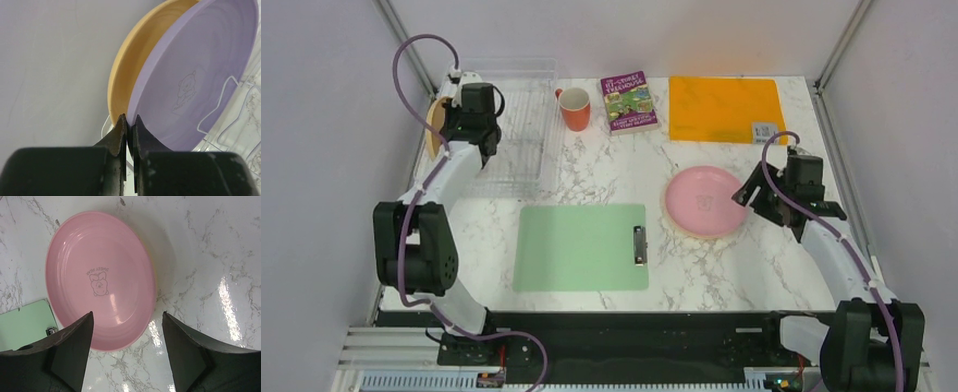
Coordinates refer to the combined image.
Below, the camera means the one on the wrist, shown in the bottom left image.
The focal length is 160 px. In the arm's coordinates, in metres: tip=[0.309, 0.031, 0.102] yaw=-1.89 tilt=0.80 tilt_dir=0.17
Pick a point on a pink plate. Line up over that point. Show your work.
Pink plate: pixel (100, 277)
Spot straight below the gripper: (149, 302)
Gap right in the image: about -0.088 m
Gap up in the image: about 0.028 m
Image right, in the arm's axes = (cos(yaw), sin(yaw)) = (cos(-1.89), sin(-1.89)) = (-0.314, -0.949)
Image up, in the arm's axes = (-sin(yaw), cos(yaw)) = (0.949, -0.314)
Move = gap right * image right + gap up * image up = -0.088 * (-0.314, -0.949) + 0.028 * (0.949, -0.314) = (0.054, 0.075) m
New position = tip + move = (0.309, 0.031) + (0.054, 0.075) = (0.363, 0.106) m
Length of the move = sqrt(0.054^2 + 0.075^2) = 0.092 m
Lined up before the move (within 0.02 m)? 0.092 >= 0.02, so no
